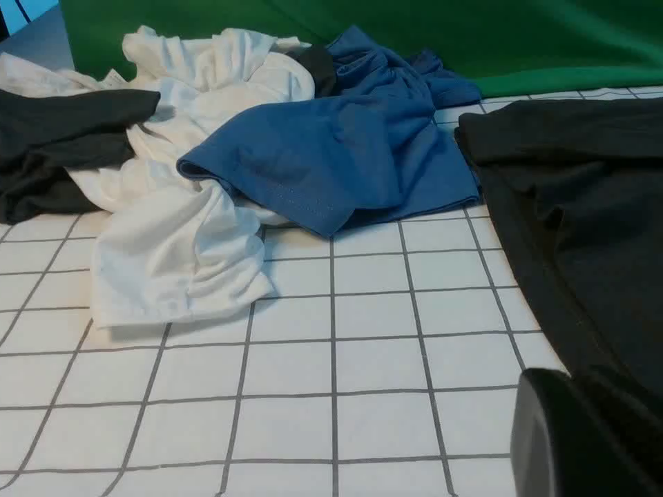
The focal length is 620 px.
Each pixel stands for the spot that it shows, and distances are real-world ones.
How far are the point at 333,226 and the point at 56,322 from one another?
190mm

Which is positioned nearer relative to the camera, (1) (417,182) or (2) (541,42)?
(1) (417,182)

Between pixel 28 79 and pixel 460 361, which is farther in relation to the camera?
pixel 28 79

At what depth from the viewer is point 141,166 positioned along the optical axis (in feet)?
1.53

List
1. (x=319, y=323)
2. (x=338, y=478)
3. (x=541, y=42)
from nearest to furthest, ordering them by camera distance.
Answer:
(x=338, y=478) < (x=319, y=323) < (x=541, y=42)

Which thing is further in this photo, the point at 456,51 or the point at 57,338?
the point at 456,51

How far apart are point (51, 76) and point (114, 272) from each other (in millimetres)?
314

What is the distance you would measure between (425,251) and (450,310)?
0.208 feet

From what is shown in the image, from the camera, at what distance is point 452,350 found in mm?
345

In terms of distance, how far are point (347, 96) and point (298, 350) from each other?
24.1 centimetres

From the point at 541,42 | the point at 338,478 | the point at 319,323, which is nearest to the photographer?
the point at 338,478

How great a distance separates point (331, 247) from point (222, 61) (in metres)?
0.24

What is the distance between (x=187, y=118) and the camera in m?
0.49

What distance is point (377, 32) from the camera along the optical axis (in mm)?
611

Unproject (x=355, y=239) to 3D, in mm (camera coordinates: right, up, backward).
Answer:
(17, 6, -445)

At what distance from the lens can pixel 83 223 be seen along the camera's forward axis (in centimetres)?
49.2

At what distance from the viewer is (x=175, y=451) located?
0.30 m

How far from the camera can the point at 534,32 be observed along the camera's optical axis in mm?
601

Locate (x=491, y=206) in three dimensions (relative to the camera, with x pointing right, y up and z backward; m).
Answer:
(0.118, 0.031, -0.463)

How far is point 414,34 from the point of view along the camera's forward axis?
0.61 meters

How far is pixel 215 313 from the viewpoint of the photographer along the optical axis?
1.228 feet

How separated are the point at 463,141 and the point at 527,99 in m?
0.12

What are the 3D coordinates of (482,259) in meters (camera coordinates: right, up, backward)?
(0.100, -0.007, -0.414)
